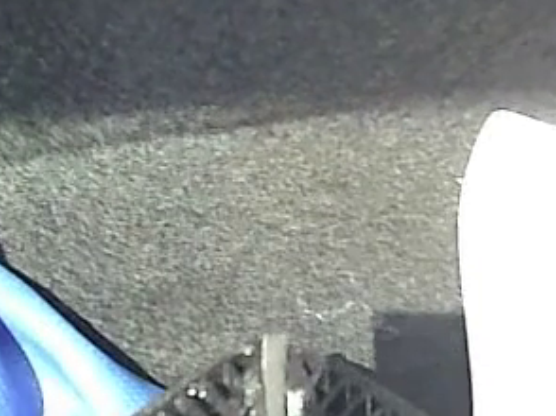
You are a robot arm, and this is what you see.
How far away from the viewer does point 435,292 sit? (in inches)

About 6.3 inches.

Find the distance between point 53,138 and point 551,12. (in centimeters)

About 9.2 centimeters.

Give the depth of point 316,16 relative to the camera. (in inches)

About 6.0 inches.

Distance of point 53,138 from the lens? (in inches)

About 6.4 inches.

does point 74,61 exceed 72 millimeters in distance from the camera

Yes.

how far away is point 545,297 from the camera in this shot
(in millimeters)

About 157 millimeters.

